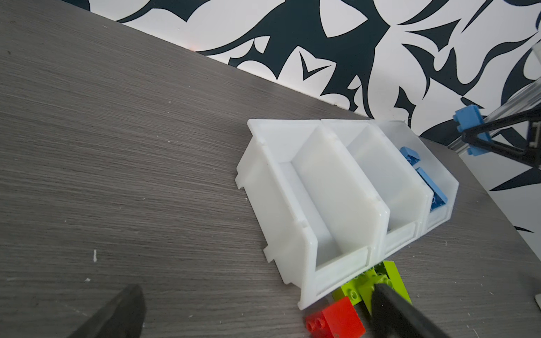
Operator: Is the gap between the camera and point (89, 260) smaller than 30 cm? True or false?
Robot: True
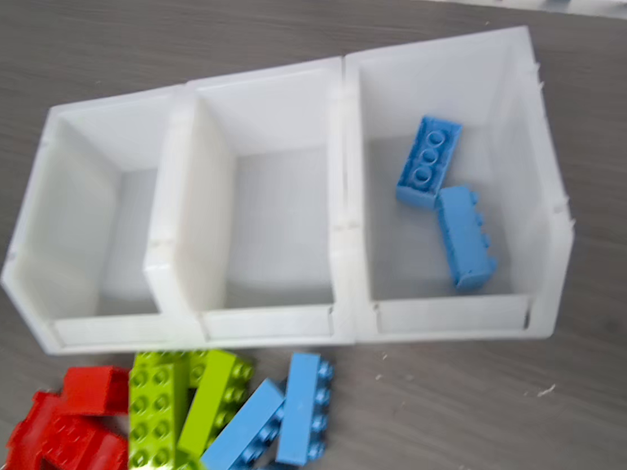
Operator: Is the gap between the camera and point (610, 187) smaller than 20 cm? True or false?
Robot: False
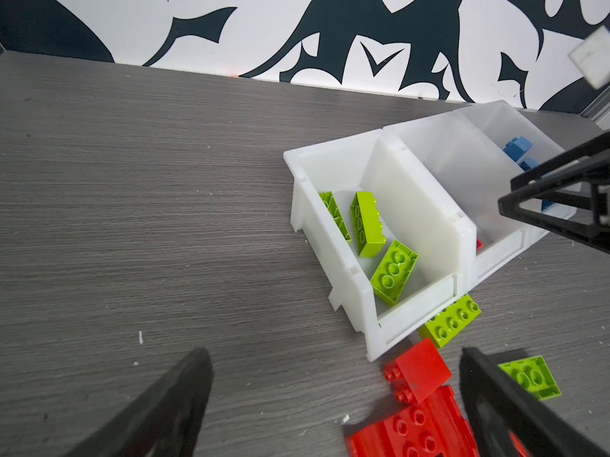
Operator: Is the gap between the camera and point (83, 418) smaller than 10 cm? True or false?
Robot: False
